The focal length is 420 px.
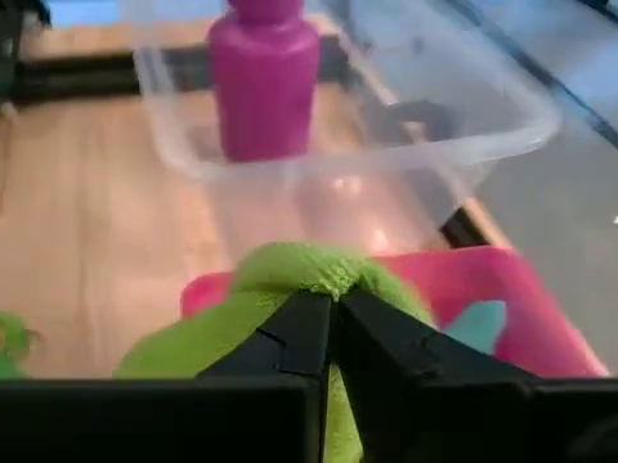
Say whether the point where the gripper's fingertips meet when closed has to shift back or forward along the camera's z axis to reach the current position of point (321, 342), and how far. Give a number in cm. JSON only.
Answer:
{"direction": "back", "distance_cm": 3.8}

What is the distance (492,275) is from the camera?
0.26m

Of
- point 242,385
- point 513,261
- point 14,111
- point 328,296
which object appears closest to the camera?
point 242,385

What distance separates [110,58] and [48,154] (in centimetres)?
13.3

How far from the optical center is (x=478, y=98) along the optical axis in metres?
0.26

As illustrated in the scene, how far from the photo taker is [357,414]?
8.6cm

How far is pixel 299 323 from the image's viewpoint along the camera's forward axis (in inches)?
3.12

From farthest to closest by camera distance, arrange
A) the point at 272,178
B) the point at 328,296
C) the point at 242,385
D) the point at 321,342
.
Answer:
1. the point at 272,178
2. the point at 328,296
3. the point at 321,342
4. the point at 242,385

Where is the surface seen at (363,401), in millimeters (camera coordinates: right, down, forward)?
(10, 32, 82)

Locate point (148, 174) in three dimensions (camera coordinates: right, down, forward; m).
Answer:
(-0.129, -0.046, 0.338)

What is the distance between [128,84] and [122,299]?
0.23 m

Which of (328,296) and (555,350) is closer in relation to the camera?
(328,296)

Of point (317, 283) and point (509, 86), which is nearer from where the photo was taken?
point (317, 283)

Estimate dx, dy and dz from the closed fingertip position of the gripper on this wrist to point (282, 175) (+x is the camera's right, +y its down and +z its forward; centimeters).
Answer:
(-1.5, -4.4, 8.0)

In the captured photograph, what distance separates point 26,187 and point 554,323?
0.37 meters

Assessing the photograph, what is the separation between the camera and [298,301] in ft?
0.30

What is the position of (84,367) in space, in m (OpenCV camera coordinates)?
(-0.134, 0.081, 0.245)

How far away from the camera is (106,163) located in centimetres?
34.0

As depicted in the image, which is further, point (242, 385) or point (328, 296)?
point (328, 296)

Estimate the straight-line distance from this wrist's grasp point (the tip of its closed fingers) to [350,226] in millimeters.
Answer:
155

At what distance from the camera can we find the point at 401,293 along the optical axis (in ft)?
0.37

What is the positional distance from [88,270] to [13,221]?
0.07 meters

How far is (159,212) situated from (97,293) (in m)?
0.07

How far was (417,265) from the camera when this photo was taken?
0.26m

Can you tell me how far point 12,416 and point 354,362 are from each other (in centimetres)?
6.2

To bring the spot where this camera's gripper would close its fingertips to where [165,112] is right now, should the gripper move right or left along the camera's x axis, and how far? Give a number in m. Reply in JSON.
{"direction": "left", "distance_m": 0.070}

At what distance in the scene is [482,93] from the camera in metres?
0.26
